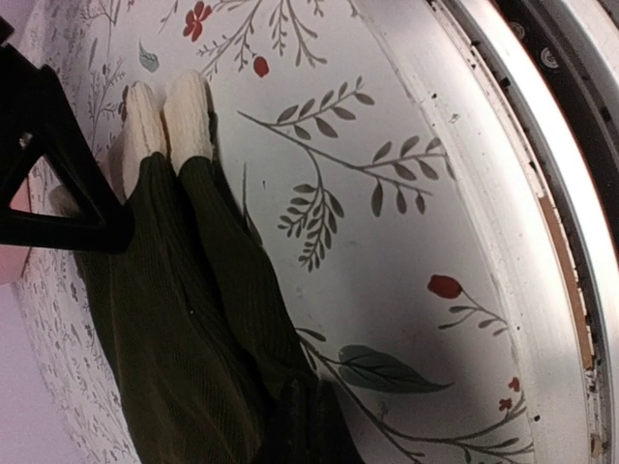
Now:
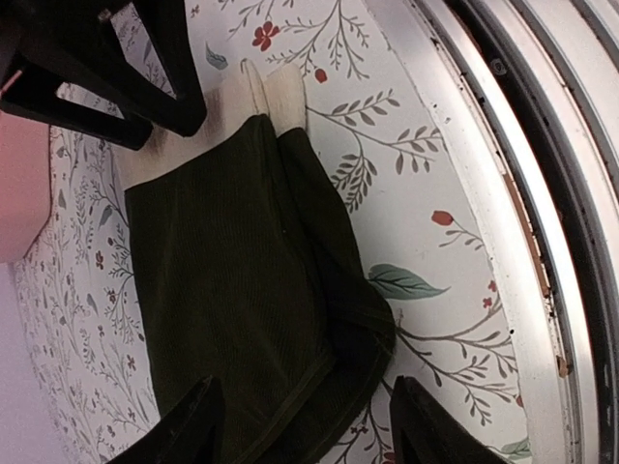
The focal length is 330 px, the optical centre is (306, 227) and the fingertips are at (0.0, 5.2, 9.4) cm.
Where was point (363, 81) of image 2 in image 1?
[318, 69]
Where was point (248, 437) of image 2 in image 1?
out of view
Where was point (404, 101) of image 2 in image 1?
[381, 96]
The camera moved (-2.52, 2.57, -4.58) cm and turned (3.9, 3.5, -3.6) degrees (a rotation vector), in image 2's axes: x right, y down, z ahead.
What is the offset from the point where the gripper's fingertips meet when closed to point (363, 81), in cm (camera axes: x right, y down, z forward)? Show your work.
Same point in image 1: (318, 69)
Lens distortion: large, but it has little effect on this depth
Corrected for the turn = (318, 69) rotated by (-3.9, -3.5, 3.6) degrees = (307, 96)
Disparity in x = 307 - 363 = -56 px
Pixels from centre = 307 - 306 = 1 px
Depth = (focal length * move right - pixels from centre * move ahead) / disparity = (330 * (-2.52) - 1 * (-4.58)) / (-56) = (-831.6 - (-4.58)) / (-56) = -827.02 / (-56) = 14.8 cm
Right of the camera ~ 2.7 cm
Down from the camera ~ -7.1 cm
Offset = (right, down, depth) - fingertips = (2.7, -7.1, 14.8) - (0.0, 5.2, 9.4) = (2.7, -12.3, 5.4) cm
If I closed now, would that point be between the fingertips? no
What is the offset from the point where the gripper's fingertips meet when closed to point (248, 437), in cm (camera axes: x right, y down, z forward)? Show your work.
Same point in image 1: out of view, so can't triangulate
Depth ~ 15.7 cm
Right of the camera ~ -3.3 cm
Down from the camera ~ 11.7 cm
Offset = (right, down, depth) - fingertips = (-3.3, 11.7, 15.7) - (0.0, 5.2, 9.4) = (-3.3, 6.5, 6.3) cm
If I closed now, would that point be between the fingertips? no
